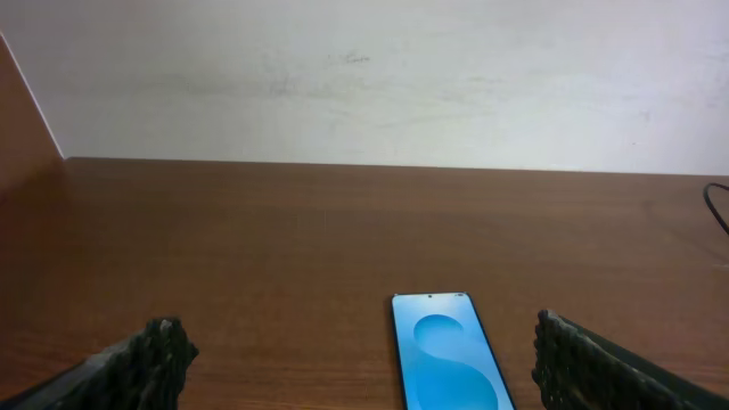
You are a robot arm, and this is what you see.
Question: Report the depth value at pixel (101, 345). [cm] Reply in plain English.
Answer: Pixel (101, 345) lies at roughly 29.6 centimetres from the camera.

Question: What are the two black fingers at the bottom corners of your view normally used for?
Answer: They are used for gripping and holding objects.

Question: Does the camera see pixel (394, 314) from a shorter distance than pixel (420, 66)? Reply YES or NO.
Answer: YES

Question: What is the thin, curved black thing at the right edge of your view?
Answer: It looks like a black cable.

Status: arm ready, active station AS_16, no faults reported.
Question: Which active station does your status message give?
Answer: AS_16

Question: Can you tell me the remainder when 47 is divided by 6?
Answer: It's 5

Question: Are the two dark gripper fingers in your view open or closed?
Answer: Open

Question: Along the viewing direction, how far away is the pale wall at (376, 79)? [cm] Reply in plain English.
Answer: From where the picture was taken, the pale wall at (376, 79) is about 56.6 centimetres away.

